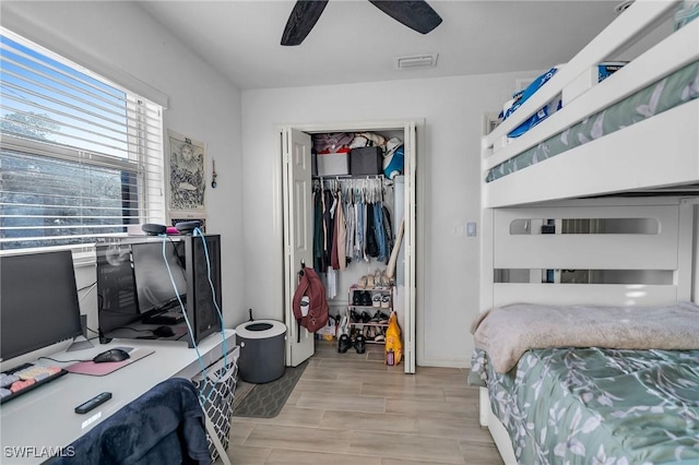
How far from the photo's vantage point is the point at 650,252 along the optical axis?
1773 mm

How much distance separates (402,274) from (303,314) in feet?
3.17

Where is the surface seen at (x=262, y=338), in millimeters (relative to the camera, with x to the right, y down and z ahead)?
(-664, 814, 2451)

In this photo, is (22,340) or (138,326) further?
(138,326)

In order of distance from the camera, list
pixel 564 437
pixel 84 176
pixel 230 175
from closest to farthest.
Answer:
1. pixel 564 437
2. pixel 84 176
3. pixel 230 175

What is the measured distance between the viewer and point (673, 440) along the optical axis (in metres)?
0.78

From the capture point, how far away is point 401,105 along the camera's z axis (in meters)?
2.76

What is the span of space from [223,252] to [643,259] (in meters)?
2.81

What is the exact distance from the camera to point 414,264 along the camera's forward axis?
267 cm

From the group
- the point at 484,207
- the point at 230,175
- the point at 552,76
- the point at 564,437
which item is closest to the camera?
the point at 564,437

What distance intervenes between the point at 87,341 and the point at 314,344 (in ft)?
6.27

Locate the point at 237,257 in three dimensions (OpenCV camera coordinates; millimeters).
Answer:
(-1001, 220, 2869)

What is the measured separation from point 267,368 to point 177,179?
59.9 inches

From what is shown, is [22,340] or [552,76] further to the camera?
[552,76]

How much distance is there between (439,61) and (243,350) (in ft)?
8.85

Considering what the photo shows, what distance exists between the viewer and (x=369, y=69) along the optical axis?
8.36 feet

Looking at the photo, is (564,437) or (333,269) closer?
(564,437)

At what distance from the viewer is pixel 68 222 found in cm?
144

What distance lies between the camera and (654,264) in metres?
1.77

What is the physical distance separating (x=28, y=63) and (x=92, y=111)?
11.5 inches

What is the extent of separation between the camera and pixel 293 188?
2730 mm

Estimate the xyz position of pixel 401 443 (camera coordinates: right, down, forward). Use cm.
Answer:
(29, 118, 179)

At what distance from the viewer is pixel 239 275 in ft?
9.45
